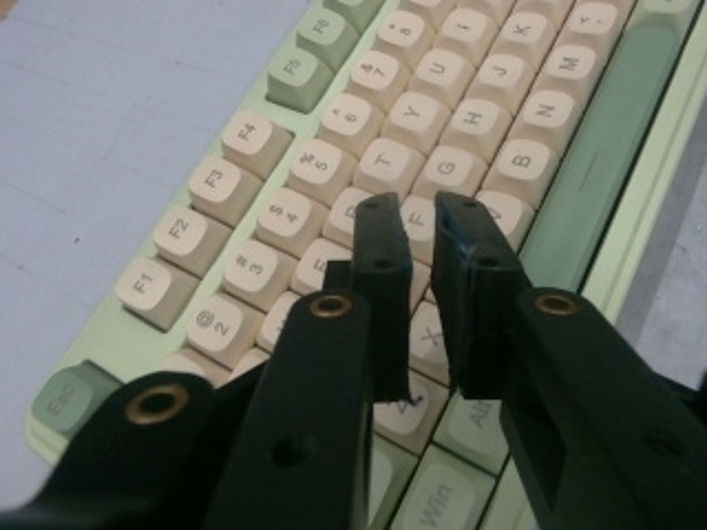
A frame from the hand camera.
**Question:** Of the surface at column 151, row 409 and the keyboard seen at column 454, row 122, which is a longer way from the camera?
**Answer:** The keyboard seen at column 454, row 122

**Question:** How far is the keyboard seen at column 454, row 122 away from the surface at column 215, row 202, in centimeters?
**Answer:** 7.7 cm

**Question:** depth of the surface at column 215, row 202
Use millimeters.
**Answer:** 151 mm

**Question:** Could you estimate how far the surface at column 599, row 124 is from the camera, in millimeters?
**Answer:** 132 mm

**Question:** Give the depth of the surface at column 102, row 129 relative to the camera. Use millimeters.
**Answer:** 242 mm

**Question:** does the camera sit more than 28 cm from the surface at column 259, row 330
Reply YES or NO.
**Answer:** NO

